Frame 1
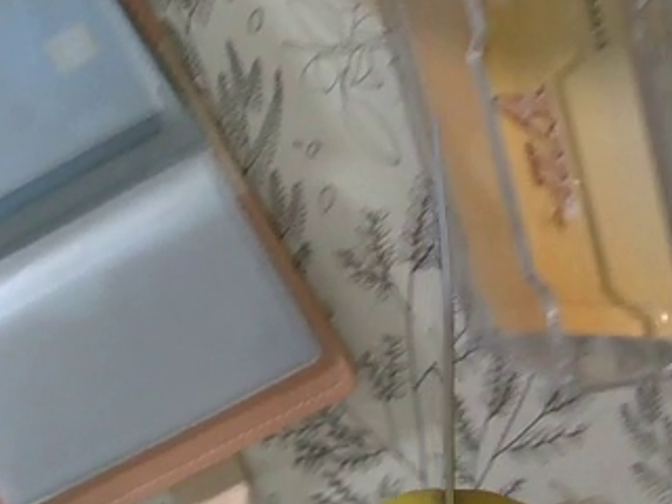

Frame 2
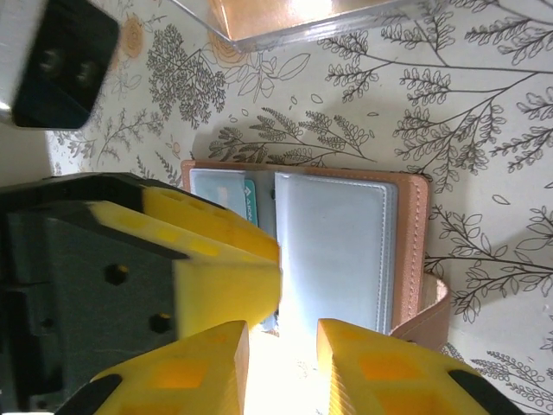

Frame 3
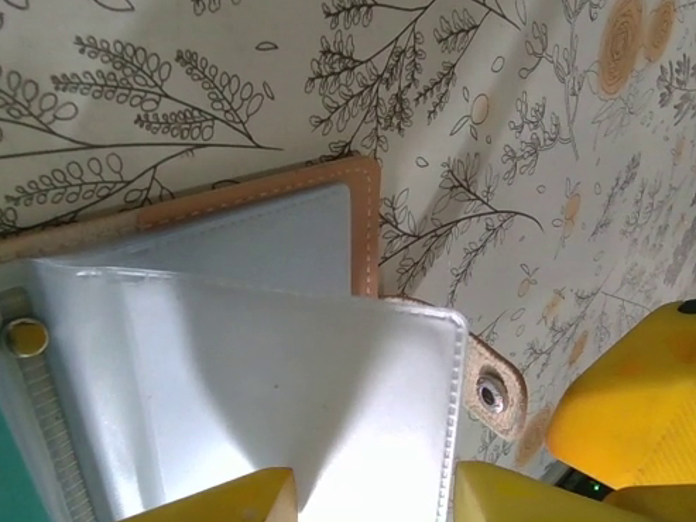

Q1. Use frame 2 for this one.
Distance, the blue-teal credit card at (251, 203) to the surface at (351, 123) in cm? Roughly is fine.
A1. approx 7 cm

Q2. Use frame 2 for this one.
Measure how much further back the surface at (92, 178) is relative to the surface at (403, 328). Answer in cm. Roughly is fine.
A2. Just about 3 cm.

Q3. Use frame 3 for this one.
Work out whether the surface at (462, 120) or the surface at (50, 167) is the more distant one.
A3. I'd go with the surface at (462, 120).

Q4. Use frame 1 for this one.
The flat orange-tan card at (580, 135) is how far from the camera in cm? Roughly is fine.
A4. Somewhere near 17 cm.

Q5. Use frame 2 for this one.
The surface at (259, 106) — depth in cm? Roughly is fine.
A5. I'd estimate 18 cm.

